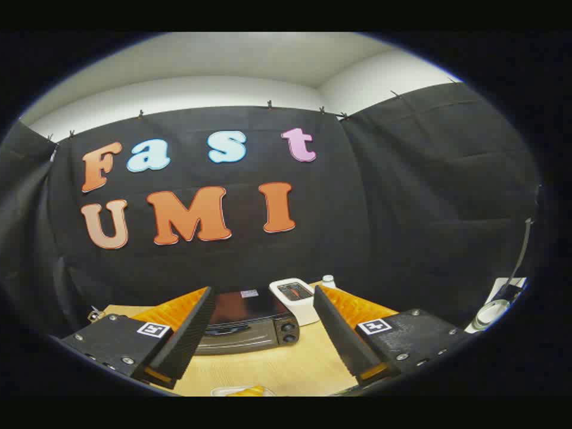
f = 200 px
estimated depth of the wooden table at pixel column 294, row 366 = 0.366 meters
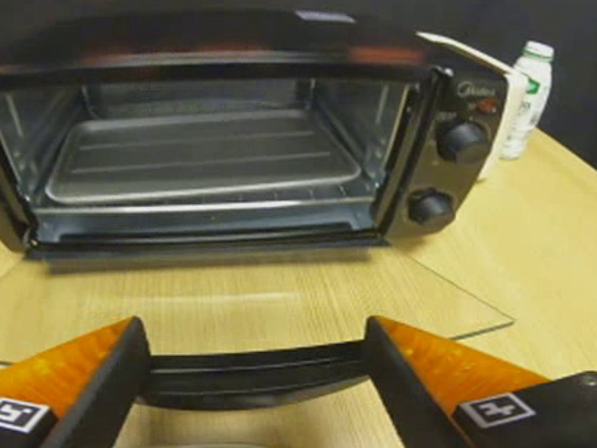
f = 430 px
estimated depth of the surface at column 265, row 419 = 0.251 meters
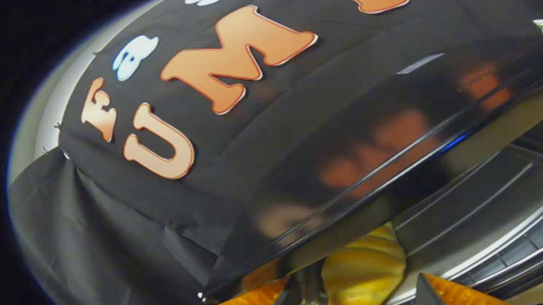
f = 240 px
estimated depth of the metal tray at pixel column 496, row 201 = 0.125 meters
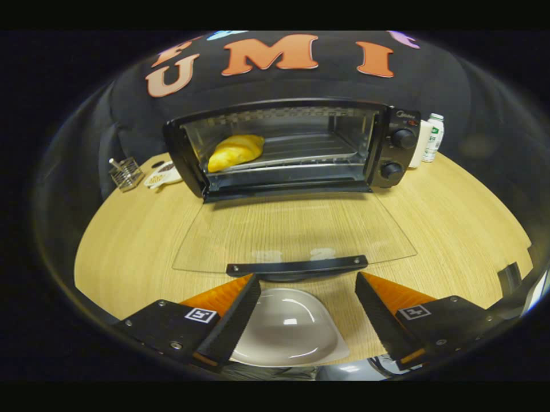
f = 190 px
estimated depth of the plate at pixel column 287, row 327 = 0.156 meters
